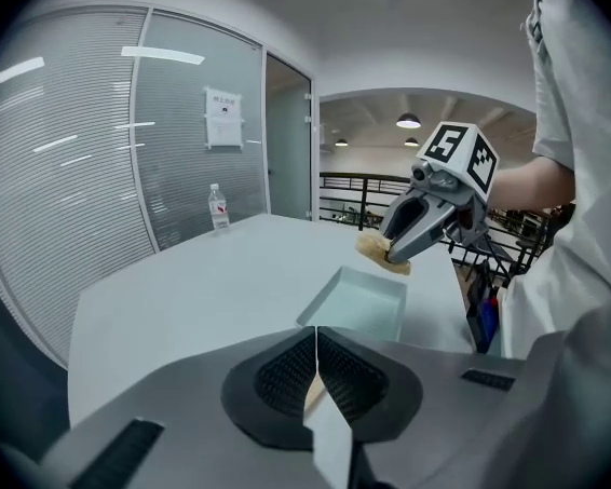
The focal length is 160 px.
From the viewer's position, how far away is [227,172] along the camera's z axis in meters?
1.19

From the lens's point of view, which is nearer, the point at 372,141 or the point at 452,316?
the point at 452,316

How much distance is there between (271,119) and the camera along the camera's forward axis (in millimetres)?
1866

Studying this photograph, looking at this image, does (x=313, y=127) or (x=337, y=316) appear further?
(x=313, y=127)

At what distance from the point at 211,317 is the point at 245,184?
1334 millimetres

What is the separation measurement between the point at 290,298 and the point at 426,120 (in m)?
3.49

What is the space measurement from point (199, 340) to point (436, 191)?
434mm

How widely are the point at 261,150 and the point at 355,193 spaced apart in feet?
5.58

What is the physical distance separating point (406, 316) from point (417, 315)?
0.077 feet

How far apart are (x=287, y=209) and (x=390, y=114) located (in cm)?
241.5

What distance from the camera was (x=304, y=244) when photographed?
1.826 ft

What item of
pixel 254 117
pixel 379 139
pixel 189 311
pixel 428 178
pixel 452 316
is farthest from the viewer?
pixel 379 139

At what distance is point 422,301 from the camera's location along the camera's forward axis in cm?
28.9

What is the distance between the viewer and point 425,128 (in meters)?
2.09

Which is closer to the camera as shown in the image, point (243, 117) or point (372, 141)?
point (243, 117)

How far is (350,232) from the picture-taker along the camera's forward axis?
0.64m

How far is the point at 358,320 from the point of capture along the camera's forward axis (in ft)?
0.89

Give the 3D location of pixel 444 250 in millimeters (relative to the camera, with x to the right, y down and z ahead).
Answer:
(488, 21, 461)

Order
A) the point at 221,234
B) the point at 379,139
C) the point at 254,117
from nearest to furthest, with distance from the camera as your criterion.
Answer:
1. the point at 221,234
2. the point at 254,117
3. the point at 379,139

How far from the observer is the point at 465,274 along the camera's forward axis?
4.601 ft

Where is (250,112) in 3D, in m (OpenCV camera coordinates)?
(-0.500, -1.176, 1.196)

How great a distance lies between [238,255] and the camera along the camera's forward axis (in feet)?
1.67

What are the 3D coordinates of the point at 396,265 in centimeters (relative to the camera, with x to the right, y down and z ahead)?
(11.8, 2.7, 19.2)
